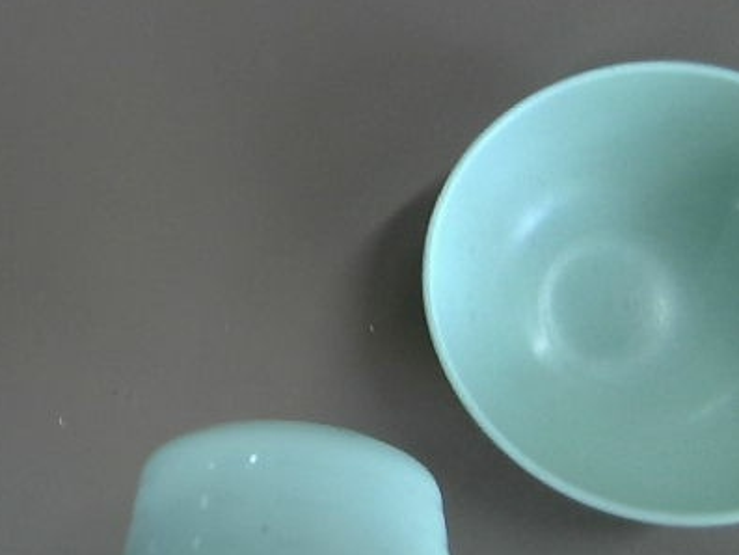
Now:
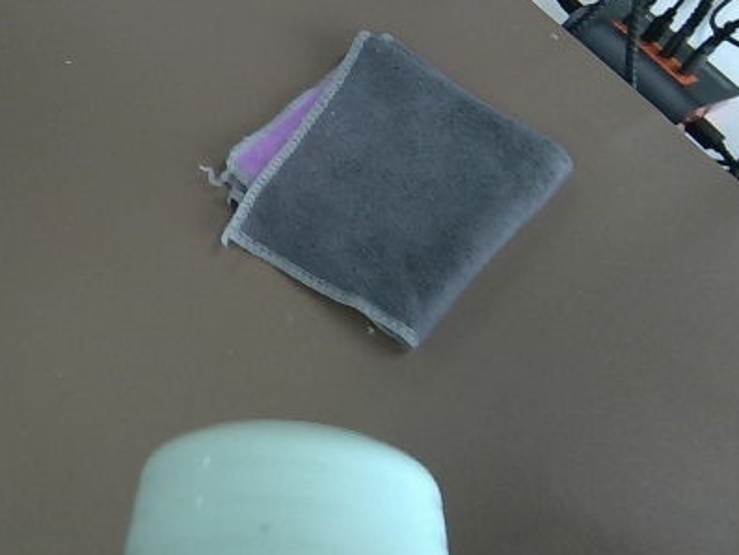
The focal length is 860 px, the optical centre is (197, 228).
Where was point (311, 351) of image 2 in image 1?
out of view
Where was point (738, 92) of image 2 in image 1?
out of view
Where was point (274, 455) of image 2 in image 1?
moved
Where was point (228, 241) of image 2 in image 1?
out of view
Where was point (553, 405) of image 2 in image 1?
out of view
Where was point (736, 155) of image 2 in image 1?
out of view
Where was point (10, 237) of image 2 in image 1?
out of view
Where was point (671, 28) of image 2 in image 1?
out of view
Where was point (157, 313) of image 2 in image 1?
out of view
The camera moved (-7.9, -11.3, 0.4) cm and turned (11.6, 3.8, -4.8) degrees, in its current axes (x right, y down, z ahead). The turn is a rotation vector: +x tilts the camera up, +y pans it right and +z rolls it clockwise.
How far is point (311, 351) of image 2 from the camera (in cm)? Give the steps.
In image 1: out of view, so can't triangulate
Estimated depth ≈ 39.4 cm
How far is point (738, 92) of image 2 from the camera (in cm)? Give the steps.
In image 1: out of view, so can't triangulate
Estimated depth ≈ 49.1 cm
